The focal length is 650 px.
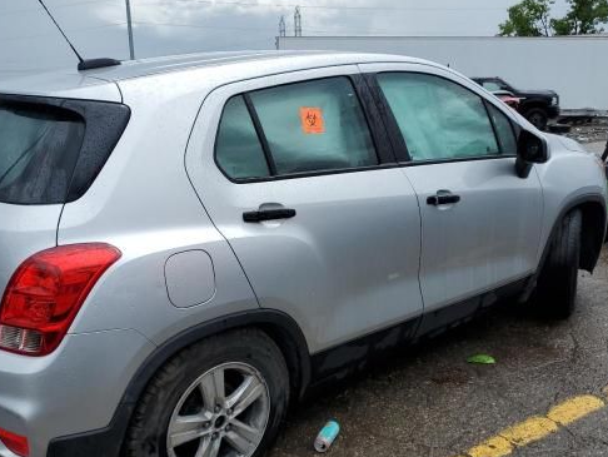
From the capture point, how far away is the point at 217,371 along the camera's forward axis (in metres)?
2.40

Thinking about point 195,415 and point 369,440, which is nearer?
point 195,415

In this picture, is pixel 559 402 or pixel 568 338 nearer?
pixel 559 402

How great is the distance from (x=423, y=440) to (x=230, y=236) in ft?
4.56

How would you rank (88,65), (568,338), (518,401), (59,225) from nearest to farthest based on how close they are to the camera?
(59,225), (88,65), (518,401), (568,338)

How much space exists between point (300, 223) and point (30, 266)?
3.41 feet

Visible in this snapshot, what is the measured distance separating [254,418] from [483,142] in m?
1.99

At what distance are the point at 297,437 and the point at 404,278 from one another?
0.89 metres

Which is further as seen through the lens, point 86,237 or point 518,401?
point 518,401

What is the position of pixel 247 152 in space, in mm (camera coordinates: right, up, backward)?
(-223, 298, -2546)

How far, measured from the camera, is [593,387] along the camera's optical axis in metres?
3.52

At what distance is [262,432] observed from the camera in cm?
266

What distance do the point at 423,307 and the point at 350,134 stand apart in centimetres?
93

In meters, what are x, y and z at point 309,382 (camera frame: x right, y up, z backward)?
(0.02, -0.67, -2.81)

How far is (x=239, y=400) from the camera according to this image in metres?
2.51

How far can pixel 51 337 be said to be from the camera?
201cm

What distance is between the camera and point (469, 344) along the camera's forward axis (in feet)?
13.4

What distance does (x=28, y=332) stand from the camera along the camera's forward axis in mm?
2022

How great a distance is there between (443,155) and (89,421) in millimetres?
2146

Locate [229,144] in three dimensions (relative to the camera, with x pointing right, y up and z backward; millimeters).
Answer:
(-286, 321, -2496)

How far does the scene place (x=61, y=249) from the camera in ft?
6.65

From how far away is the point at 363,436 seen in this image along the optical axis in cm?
302

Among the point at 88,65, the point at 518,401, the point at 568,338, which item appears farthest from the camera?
the point at 568,338
